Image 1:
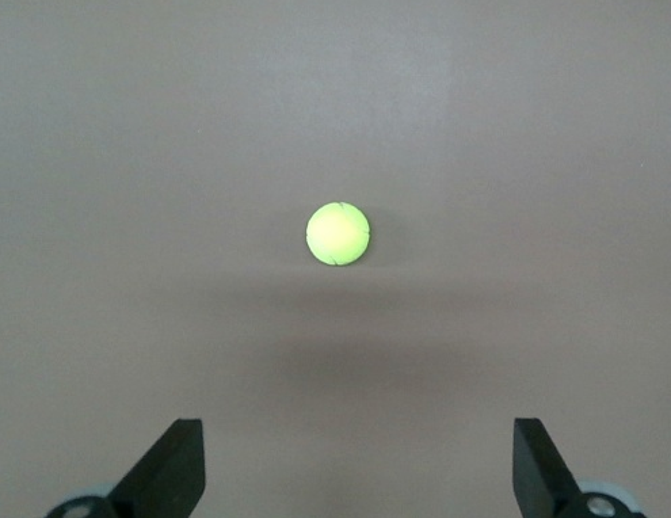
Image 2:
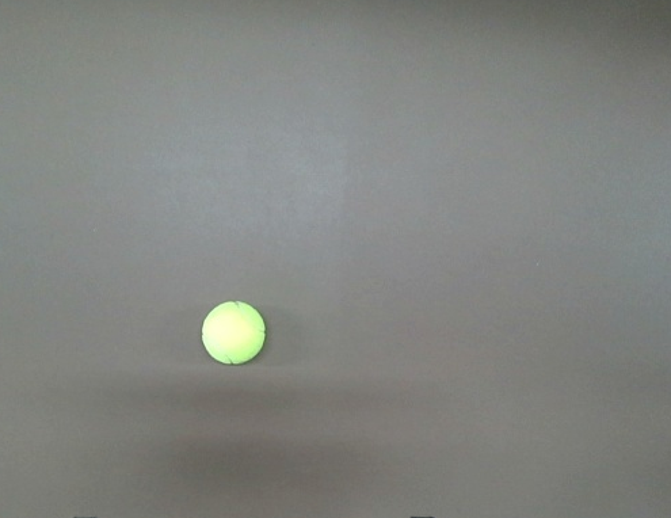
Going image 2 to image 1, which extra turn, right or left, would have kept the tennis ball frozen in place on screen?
right
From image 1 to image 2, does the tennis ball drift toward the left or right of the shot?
left
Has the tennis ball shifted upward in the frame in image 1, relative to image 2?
yes
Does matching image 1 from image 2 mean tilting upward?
no
